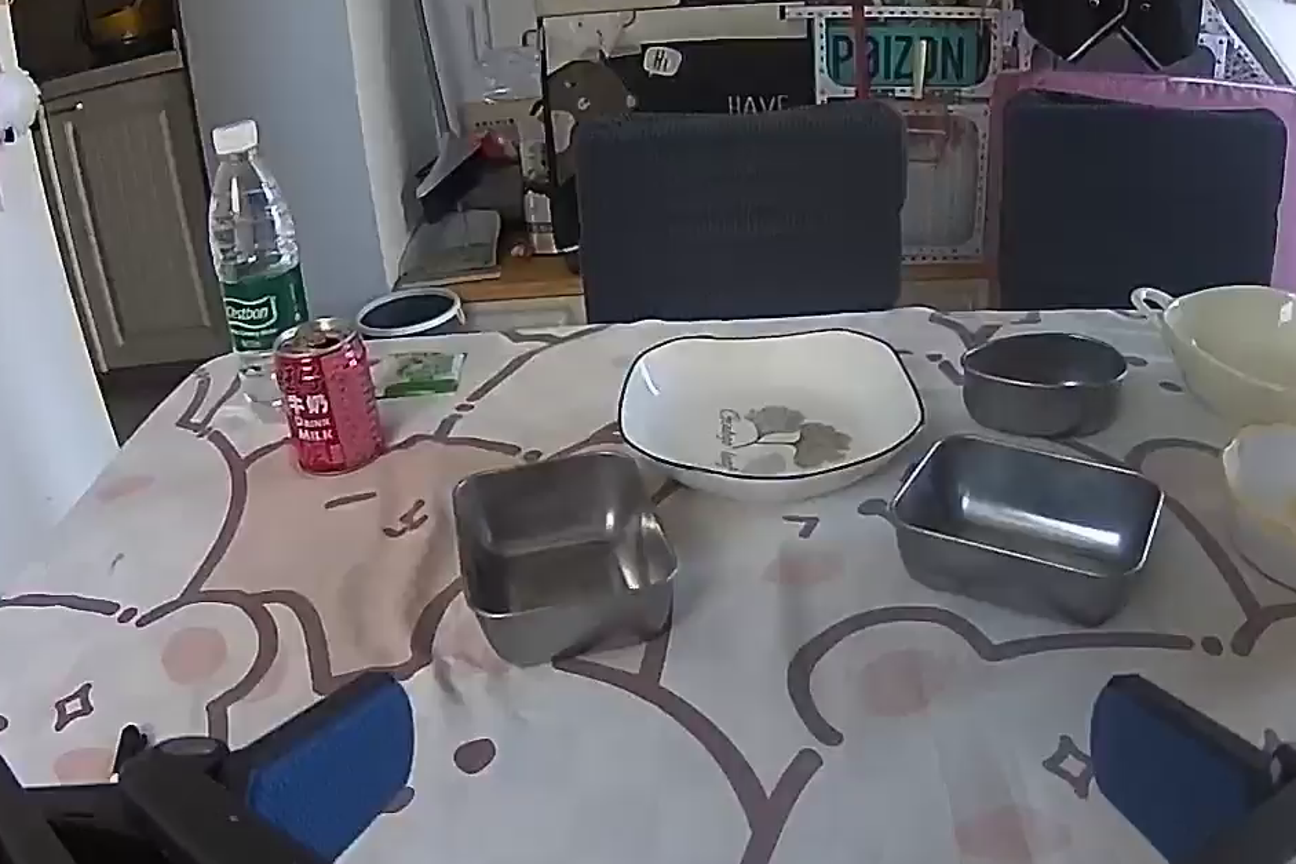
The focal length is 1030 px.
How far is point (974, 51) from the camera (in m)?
2.159
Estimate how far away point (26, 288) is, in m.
1.106
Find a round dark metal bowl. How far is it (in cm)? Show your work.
Position in the image: (1040, 383)
Edges: (963, 385), (1120, 385)
Size in pixels = 1120 - 963 = 157 px
Physical size ≈ 10.9 cm
Depth = focal length * physical size / size in pixels = 1030 * 10.9 / 157 = 71.5 cm
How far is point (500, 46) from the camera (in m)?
2.626
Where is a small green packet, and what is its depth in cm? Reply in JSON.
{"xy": [416, 372], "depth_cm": 81.3}
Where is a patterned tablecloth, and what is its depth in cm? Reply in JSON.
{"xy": [755, 762], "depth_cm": 45.0}
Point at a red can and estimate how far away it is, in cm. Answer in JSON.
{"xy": [327, 396], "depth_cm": 65.7}
